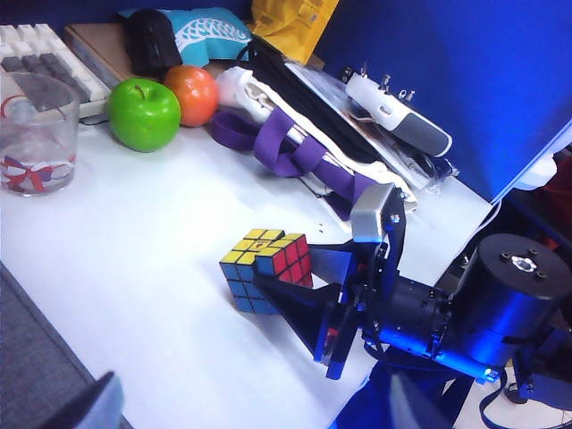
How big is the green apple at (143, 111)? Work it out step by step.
True span ≈ 8.1 cm
Edge pixels: (131, 147), (154, 81)
Apparent span = √((154 − 131)² + (147 − 81)²) = 70 px
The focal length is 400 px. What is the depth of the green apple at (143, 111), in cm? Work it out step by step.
Distance from the camera = focal length × true span / apparent span = 400 × 8.1 / 70 = 46.3 cm
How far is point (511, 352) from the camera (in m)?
0.282
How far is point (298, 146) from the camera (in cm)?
52.0
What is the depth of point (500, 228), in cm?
114.3
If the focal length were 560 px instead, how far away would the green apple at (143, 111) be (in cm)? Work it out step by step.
Distance from the camera = focal length × true span / apparent span = 560 × 8.1 / 70 = 64.8 cm
